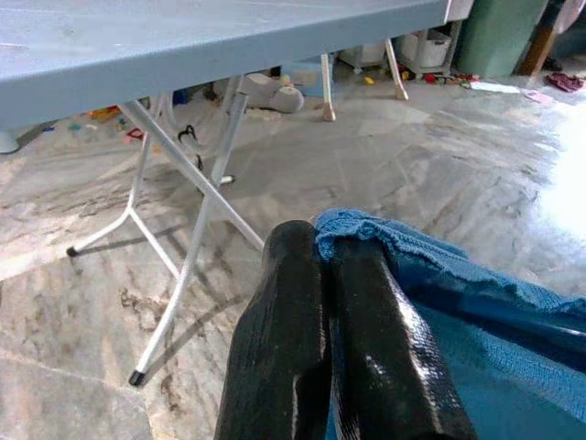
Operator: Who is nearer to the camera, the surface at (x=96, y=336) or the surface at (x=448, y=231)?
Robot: The surface at (x=96, y=336)
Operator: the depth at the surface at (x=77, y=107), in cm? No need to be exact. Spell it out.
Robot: Thirty-six centimetres
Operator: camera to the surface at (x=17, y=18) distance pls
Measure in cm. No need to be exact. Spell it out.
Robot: Forty-four centimetres
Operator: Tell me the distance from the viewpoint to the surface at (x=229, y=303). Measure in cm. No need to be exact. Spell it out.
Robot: One hundred one centimetres
